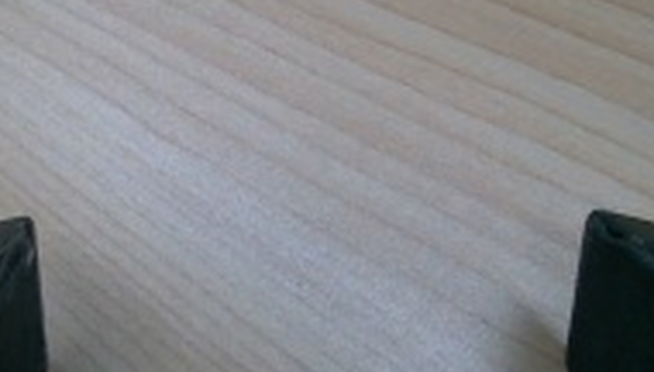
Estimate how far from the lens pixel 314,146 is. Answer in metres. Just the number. 0.127
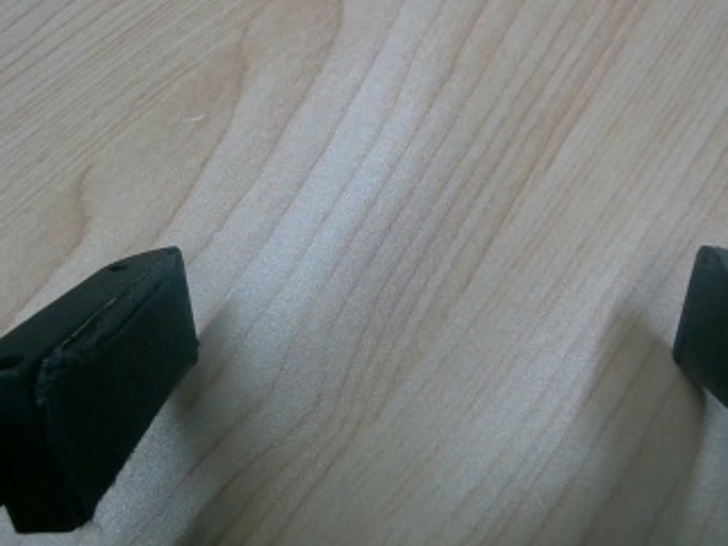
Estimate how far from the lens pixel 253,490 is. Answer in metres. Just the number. 0.090
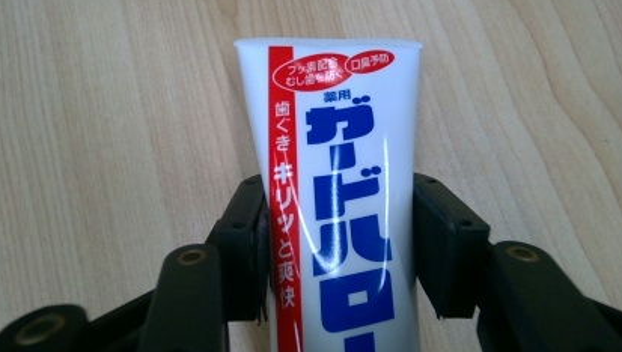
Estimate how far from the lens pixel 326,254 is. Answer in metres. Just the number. 0.075
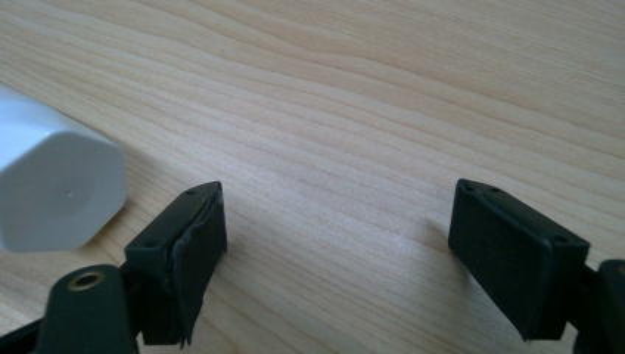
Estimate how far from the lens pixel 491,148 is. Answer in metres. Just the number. 0.129
